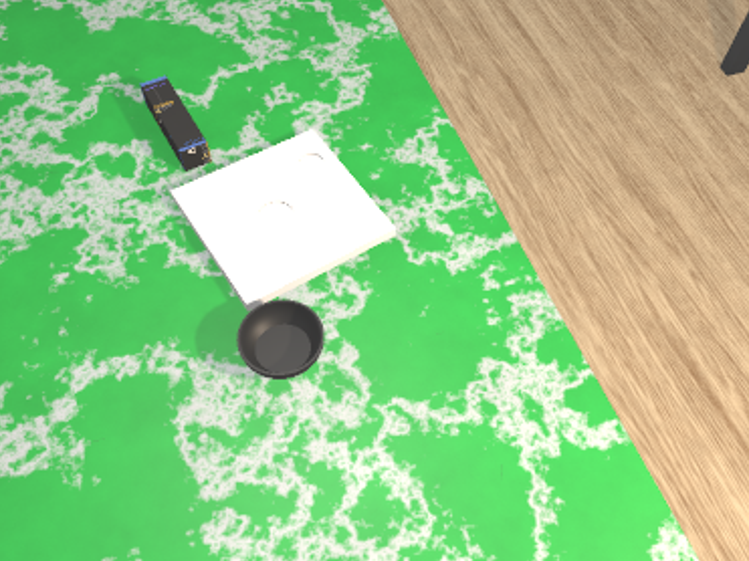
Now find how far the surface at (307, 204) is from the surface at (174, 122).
185 mm.
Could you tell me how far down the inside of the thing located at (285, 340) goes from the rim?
24 mm.
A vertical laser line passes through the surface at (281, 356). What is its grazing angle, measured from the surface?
90°.
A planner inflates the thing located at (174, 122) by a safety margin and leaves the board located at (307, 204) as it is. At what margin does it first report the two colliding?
26 mm.
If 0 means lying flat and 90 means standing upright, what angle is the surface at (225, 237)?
0°.
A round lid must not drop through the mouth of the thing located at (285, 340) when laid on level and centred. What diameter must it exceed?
77 mm.
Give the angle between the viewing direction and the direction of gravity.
34°.
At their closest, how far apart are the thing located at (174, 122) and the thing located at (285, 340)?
221 mm.
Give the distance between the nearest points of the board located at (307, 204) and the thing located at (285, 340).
21 mm.
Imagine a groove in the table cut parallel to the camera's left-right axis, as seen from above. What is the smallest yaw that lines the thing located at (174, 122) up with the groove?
60°.
